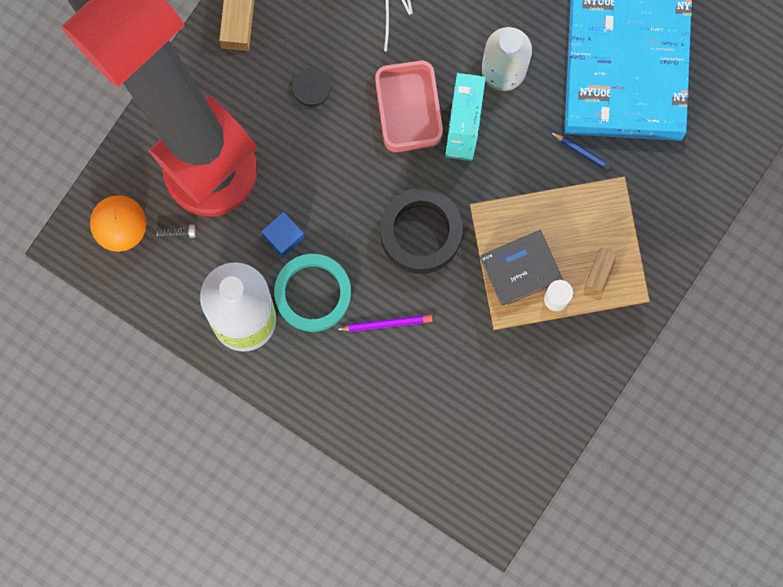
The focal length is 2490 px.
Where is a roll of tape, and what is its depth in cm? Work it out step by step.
Location: (298, 266)
Opposite edges: (312, 253), (312, 331)
Span in pixels = 331 - 253 = 78 px
Real span ≈ 10.6 cm
Depth = focal length * real span / span in pixels = 2490 * 10.6 / 78 = 338.4 cm
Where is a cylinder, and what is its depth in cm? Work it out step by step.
Location: (558, 295)
Opposite edges: (550, 308), (566, 282)
Span in pixels = sqrt((566 - 550)^2 + (308 - 282)^2) = 31 px
Real span ≈ 4.0 cm
Depth = focal length * real span / span in pixels = 2490 * 4.0 / 31 = 321.3 cm
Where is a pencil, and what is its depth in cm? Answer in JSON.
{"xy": [583, 152], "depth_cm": 341.6}
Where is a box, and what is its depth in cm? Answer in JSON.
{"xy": [465, 116], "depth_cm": 324.9}
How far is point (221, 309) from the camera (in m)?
3.123
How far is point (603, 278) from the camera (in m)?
3.321
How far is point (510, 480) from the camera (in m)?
3.365
